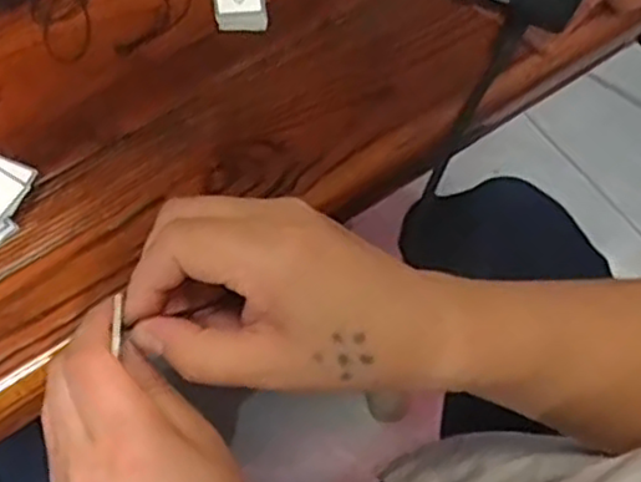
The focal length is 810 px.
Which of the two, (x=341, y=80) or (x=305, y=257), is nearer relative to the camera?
(x=305, y=257)

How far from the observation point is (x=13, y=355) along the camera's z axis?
1.171 feet

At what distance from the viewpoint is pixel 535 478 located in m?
0.395

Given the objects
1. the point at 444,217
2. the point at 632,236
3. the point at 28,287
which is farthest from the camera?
the point at 632,236

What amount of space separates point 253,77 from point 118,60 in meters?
0.072

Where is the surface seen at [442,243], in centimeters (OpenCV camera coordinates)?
(11.5, 0.3, 79.6)

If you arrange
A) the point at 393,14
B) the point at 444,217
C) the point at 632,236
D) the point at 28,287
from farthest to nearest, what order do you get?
the point at 632,236, the point at 444,217, the point at 393,14, the point at 28,287

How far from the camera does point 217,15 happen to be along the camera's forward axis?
435mm

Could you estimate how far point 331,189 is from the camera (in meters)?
0.417

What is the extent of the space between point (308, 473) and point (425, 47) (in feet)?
2.203

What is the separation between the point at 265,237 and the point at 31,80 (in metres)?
0.207

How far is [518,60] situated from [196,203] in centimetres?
23.0

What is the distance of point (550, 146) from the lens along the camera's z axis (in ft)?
4.185

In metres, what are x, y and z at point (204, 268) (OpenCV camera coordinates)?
(-0.040, 0.010, 0.279)

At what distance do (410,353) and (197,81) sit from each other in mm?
203

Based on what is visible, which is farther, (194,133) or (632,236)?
(632,236)

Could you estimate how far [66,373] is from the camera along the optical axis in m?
0.287

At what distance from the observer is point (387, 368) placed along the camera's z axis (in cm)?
29.3

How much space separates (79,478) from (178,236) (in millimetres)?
95

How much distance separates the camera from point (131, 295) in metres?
0.297

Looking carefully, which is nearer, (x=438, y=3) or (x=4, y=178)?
(x=4, y=178)

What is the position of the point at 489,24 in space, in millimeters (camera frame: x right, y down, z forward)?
(89, -115, 449)

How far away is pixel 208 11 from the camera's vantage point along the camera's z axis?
439 mm
